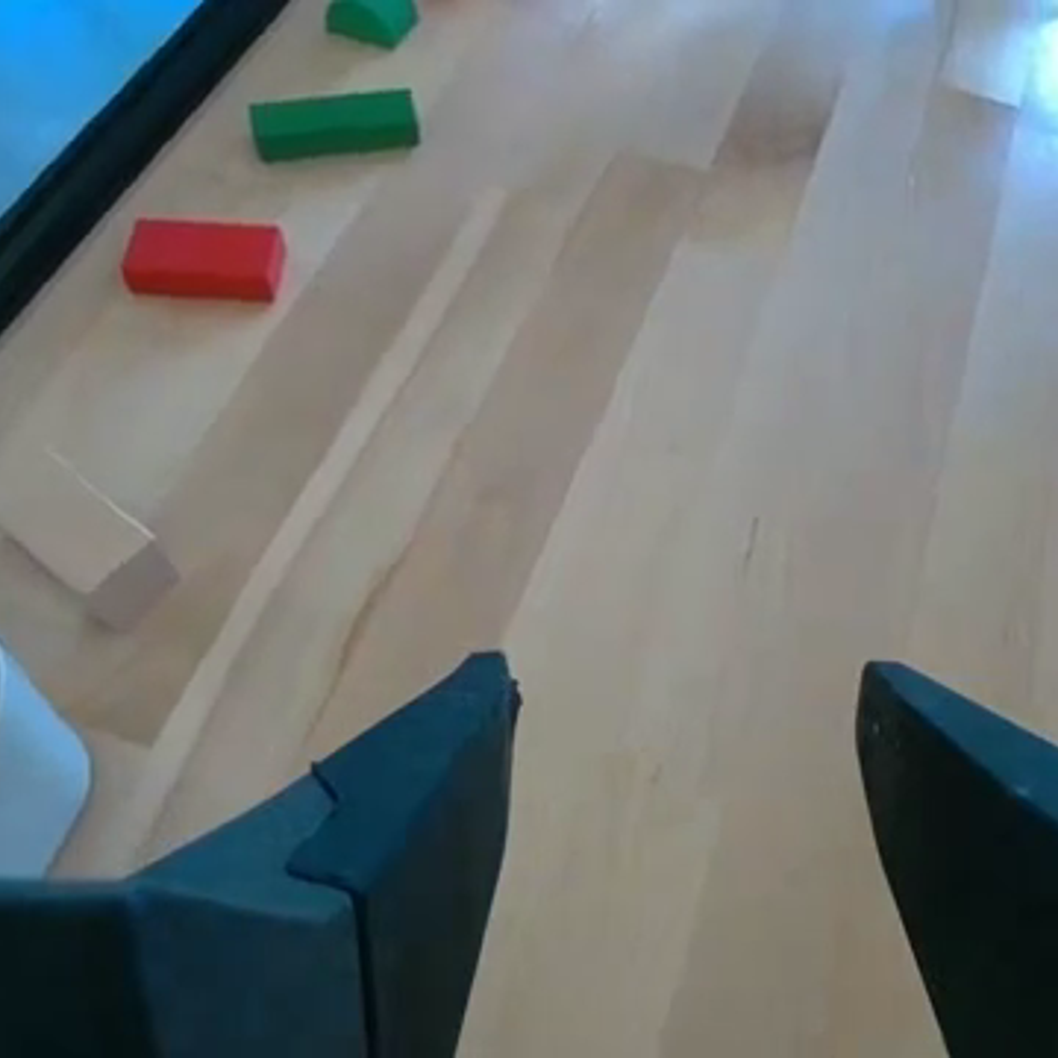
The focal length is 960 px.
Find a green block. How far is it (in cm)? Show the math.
Pixel: (354, 121)
Opposite edges: (255, 133), (416, 117)
Apparent span = sqrt((416 - 255)^2 + (133 - 117)^2) = 162 px
Physical span ≈ 7.4 cm
Distance = focal length * physical span / apparent span = 960 * 7.4 / 162 = 43.9 cm
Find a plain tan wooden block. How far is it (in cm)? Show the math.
Pixel: (74, 530)
Opposite edges: (3, 460), (153, 605)
Apparent span = sqrt((153 - 3)^2 + (605 - 460)^2) = 209 px
Physical span ≈ 7.1 cm
Distance = focal length * physical span / apparent span = 960 * 7.1 / 209 = 32.6 cm
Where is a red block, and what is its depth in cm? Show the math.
Pixel: (192, 260)
Opposite edges: (127, 255), (283, 264)
Apparent span = sqrt((283 - 127)^2 + (264 - 255)^2) = 156 px
Physical span ≈ 6.3 cm
Distance = focal length * physical span / apparent span = 960 * 6.3 / 156 = 38.8 cm
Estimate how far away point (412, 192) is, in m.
0.447
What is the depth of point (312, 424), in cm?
38.1
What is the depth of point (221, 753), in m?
0.317
